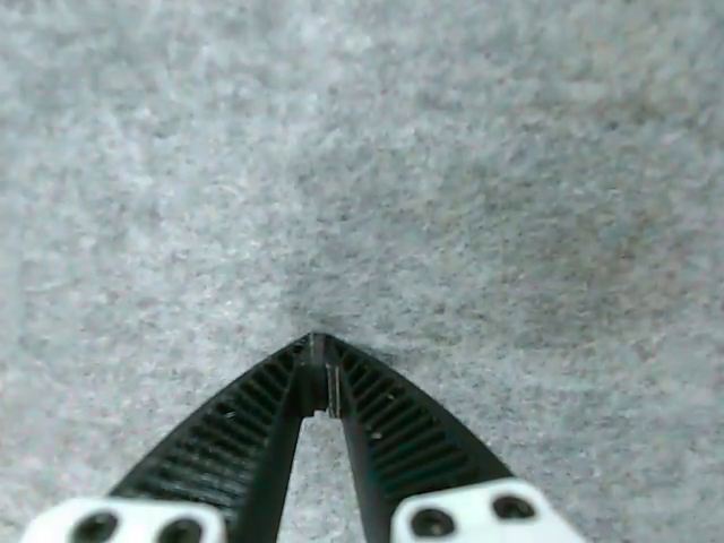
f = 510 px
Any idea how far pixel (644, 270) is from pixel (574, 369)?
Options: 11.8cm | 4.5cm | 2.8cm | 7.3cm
2.8cm
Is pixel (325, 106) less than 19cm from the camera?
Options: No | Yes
Yes
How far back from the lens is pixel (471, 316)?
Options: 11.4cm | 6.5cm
11.4cm
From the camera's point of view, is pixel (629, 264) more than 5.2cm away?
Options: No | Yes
Yes
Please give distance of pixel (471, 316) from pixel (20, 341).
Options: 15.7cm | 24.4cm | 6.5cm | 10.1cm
10.1cm
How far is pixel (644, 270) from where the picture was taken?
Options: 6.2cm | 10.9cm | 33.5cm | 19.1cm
10.9cm
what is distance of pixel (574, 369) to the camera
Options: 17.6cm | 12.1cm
12.1cm
